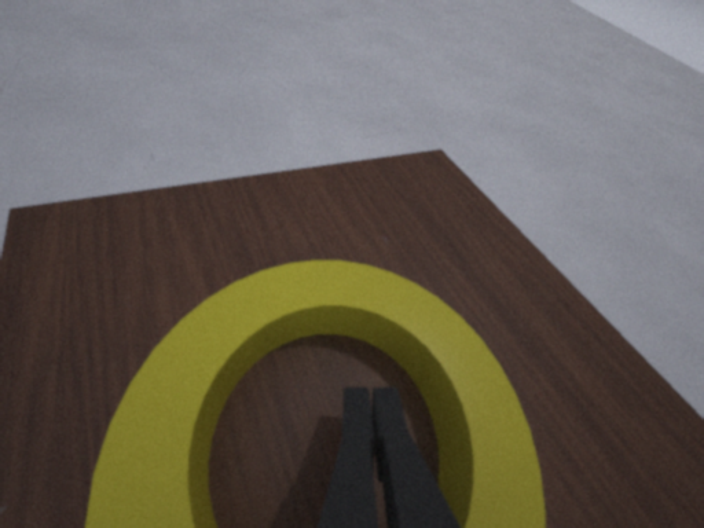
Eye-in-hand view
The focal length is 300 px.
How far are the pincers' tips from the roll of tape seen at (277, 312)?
Estimated at 4 centimetres.

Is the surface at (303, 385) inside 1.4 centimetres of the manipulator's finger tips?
No.

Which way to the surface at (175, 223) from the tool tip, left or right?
I'm going with left.

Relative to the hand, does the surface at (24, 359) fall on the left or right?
Confirmed: left.

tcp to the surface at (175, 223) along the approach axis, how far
It's 6 centimetres.

